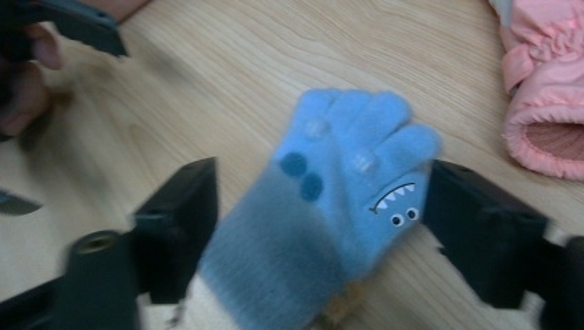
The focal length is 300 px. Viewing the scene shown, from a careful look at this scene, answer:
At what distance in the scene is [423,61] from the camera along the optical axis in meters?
0.185

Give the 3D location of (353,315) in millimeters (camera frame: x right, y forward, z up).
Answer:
(28, 136, -69)

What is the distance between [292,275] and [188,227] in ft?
0.244

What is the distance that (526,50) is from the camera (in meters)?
0.146

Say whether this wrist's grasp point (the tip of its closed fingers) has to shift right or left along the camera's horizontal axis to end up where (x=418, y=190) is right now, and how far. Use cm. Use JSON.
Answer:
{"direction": "right", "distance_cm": 5.0}

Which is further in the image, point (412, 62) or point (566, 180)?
point (412, 62)

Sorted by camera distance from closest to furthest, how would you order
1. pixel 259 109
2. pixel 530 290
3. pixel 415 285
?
pixel 530 290, pixel 415 285, pixel 259 109

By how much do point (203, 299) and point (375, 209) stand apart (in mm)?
97

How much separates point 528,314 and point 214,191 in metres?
0.121

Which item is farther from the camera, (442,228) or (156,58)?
(156,58)

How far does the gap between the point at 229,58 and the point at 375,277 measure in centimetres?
17.1

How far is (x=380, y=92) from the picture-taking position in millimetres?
166

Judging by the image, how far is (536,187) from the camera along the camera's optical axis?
0.473ft

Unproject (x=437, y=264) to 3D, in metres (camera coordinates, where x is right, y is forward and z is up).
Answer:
(0.068, 0.138, -0.047)

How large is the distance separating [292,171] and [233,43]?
0.404 feet

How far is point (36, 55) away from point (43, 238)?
0.351 ft

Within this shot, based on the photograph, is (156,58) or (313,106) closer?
(313,106)

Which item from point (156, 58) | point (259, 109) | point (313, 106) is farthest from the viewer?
point (156, 58)

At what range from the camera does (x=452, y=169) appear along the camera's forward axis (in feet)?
0.278

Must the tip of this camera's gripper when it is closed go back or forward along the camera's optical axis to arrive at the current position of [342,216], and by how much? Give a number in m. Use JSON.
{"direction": "forward", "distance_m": 0.027}

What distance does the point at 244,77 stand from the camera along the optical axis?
205mm

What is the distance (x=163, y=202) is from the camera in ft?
0.227

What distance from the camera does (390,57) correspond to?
191mm

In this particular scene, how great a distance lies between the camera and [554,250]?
60 mm

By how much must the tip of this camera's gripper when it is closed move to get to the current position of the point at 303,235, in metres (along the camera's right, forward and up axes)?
(-0.003, 0.026, -0.027)

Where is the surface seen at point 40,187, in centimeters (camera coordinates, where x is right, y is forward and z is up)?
(-16.6, 19.6, -1.5)

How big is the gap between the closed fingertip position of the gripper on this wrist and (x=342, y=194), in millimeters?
36
